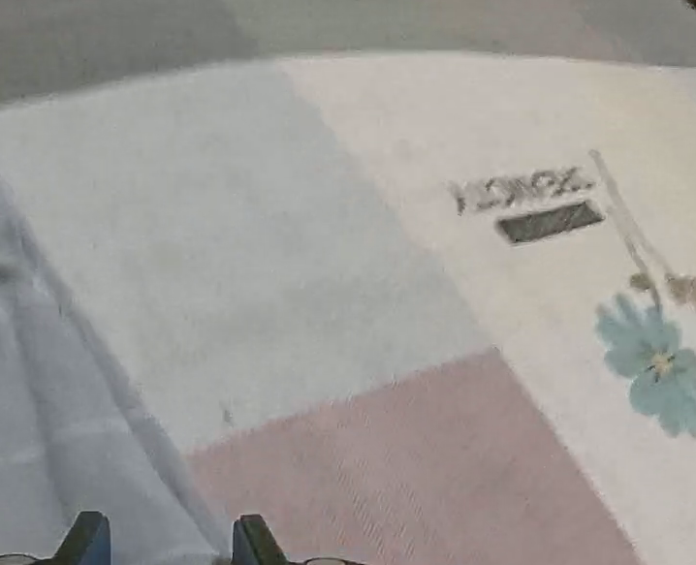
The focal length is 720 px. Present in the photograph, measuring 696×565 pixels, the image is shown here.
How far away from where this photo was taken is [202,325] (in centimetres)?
22.5

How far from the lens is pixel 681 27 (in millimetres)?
671

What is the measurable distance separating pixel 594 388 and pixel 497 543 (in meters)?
0.088

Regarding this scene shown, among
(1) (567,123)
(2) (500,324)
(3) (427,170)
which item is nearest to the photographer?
(2) (500,324)

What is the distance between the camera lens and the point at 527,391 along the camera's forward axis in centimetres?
25.5

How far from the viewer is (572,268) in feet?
1.034

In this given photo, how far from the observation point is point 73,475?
173 mm

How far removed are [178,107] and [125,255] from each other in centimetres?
9.2

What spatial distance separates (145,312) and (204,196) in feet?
0.201

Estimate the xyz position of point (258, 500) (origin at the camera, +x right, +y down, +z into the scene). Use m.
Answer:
(-0.024, 0.060, 0.192)

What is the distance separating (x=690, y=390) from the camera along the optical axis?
293 millimetres

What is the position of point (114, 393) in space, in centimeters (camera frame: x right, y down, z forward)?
(-6.5, 3.1, 19.4)

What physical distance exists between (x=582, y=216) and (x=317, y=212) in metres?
0.146

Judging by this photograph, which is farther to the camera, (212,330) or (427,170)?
(427,170)

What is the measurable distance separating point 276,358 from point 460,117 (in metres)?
0.194

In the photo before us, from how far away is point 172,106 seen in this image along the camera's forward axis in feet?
0.976

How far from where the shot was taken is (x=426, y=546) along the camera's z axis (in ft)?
0.657

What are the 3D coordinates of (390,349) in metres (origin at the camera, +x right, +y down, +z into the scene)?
(0.015, 0.022, 0.246)

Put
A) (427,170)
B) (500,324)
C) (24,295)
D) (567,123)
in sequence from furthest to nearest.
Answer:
(567,123) → (427,170) → (500,324) → (24,295)

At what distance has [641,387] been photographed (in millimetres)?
281

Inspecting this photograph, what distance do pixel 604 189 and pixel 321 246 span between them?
7.35 inches

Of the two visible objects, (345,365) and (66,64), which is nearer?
(345,365)

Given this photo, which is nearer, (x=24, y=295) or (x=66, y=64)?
(x=24, y=295)
